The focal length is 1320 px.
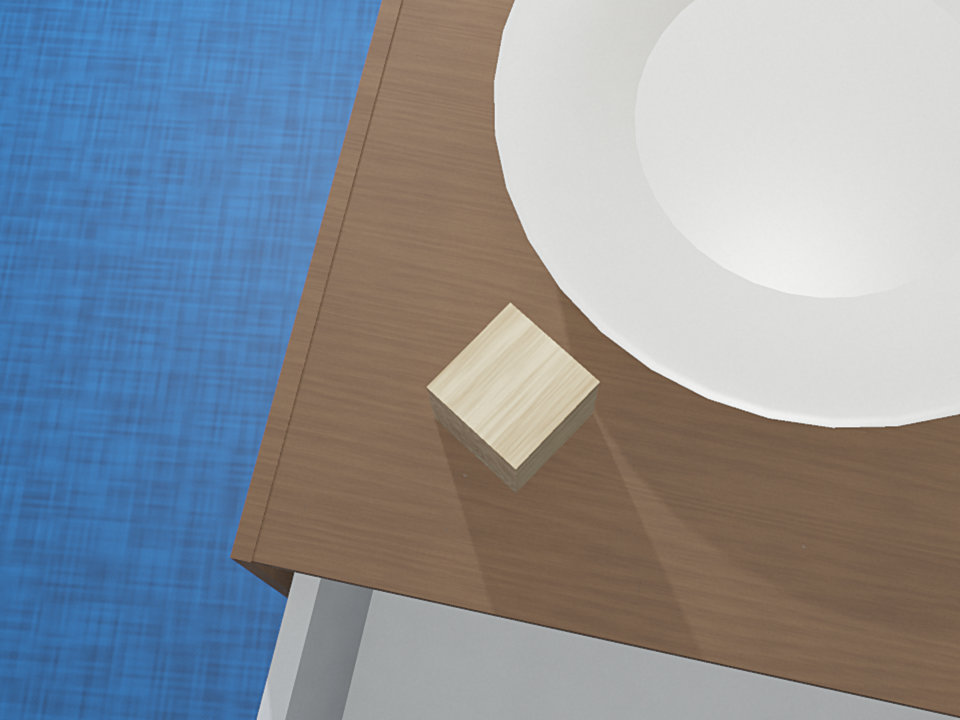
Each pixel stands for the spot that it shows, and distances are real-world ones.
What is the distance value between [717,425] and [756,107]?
9.6 centimetres

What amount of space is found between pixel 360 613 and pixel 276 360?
25.7 centimetres

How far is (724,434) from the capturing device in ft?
1.196

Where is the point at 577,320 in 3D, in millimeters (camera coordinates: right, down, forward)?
(28, -11, 375)

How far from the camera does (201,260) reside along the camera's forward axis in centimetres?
73.9

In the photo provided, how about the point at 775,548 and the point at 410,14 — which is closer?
the point at 775,548

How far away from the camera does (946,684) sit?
0.344m

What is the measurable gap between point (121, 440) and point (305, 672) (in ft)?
1.129

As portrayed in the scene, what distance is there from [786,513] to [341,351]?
131 millimetres

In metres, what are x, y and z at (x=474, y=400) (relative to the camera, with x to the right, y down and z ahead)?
(-0.001, 0.010, 0.337)

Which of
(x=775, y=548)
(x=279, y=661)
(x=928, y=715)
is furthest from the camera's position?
(x=928, y=715)

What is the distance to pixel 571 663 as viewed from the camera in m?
0.503

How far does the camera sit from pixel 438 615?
51.0cm

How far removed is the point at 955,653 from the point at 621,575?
0.089m

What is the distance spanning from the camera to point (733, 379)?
0.352 meters

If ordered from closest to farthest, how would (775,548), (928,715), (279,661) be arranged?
(775,548), (279,661), (928,715)

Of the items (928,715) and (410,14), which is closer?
(410,14)

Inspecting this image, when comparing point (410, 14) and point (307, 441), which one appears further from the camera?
point (410, 14)

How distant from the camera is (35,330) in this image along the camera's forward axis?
2.394 ft

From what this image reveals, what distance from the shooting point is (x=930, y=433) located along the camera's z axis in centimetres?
36.3

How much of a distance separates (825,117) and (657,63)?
0.169ft

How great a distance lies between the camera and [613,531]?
35.8cm

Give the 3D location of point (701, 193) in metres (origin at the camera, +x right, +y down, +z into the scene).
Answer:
(0.064, -0.048, 0.381)
